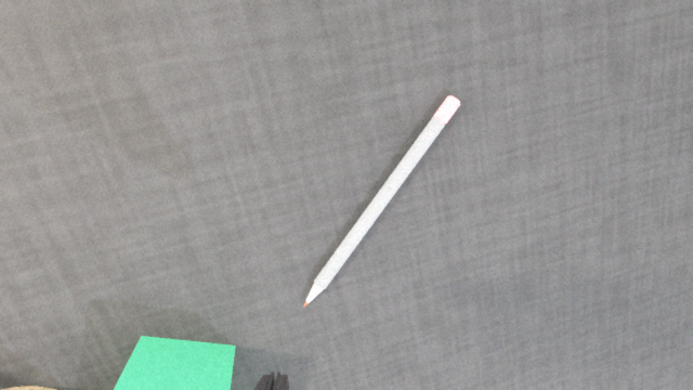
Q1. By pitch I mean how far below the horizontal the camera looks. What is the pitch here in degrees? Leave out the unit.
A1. 70

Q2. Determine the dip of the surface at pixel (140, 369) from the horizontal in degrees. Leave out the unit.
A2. 90

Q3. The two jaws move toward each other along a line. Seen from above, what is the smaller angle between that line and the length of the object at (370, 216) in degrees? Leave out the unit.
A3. 54

